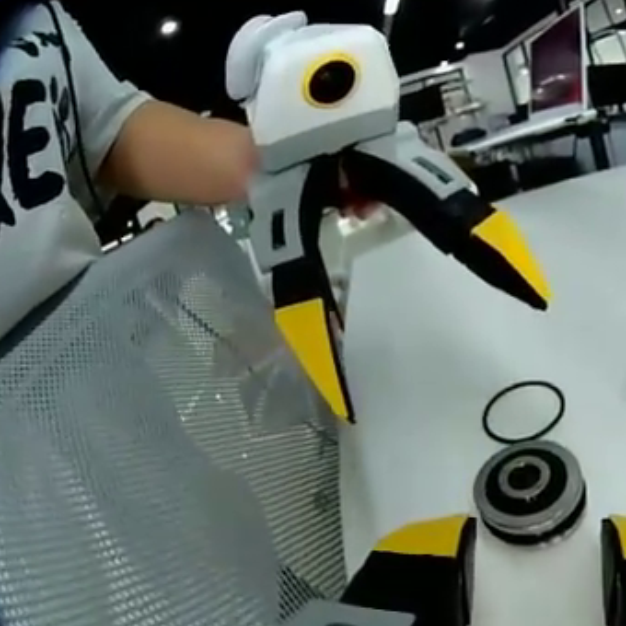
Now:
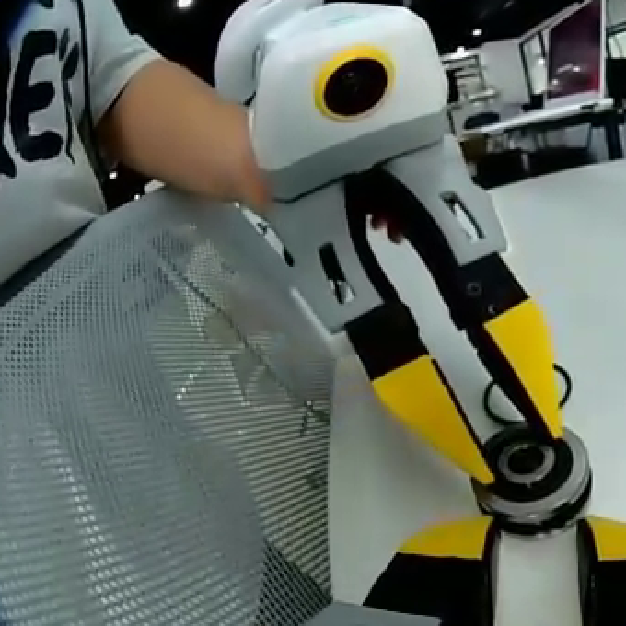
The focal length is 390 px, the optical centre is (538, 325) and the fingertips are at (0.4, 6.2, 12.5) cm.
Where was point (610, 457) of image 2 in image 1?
[603, 469]
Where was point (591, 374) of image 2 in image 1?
[583, 389]
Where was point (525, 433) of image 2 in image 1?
[523, 451]
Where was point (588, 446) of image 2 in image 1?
[580, 461]
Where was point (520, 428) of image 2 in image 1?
[518, 446]
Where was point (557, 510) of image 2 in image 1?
[555, 522]
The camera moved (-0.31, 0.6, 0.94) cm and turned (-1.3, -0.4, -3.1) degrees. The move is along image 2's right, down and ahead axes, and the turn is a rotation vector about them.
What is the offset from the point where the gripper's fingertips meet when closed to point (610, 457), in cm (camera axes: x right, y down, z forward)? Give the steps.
Match in image 1: (603, 469)
Lens distortion: small
Without the rotation = (603, 469) rotated by (1.3, 0.4, 3.1) degrees = (598, 463)
Parallax in x = 598 - 610 = -12 px
Pixels from centre = 598 - 538 = 60 px
Depth = (focal length * move right - pixels from centre * move ahead) / parallax = (390 * (-0.31) - 60 * 0.94) / (-12) = (-120.9 - 56.4) / (-12) = -177.3 / (-12) = 14.8 cm
Right of the camera ≈ 2.9 cm
Down from the camera ≈ 5.3 cm
Offset = (right, down, depth) - fingertips = (2.9, 5.3, 14.8) - (0.4, 6.2, 12.5) = (2.5, -0.9, 2.3) cm
Would the fingertips close on that exact spot? no
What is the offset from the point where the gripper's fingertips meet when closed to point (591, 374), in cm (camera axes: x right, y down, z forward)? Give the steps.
Match in image 1: (583, 389)
Lens distortion: small
Without the rotation = (583, 389) rotated by (1.3, 0.4, 3.1) degrees = (582, 382)
Parallax in x = 582 - 591 = -9 px, too small to triangulate
Estimated depth ≈ 18.9 cm
Right of the camera = (x - centre x) * depth / focal length = (591 - 538) * 18.9 / 390 = 2.6 cm
Down from the camera = (y - centre y) * depth / focal length = (374 - 325) * 18.9 / 390 = 2.4 cm
Offset = (right, down, depth) - fingertips = (2.6, 2.4, 18.9) - (0.4, 6.2, 12.5) = (2.2, -3.8, 6.4) cm
Would the fingertips close on that exact spot? no
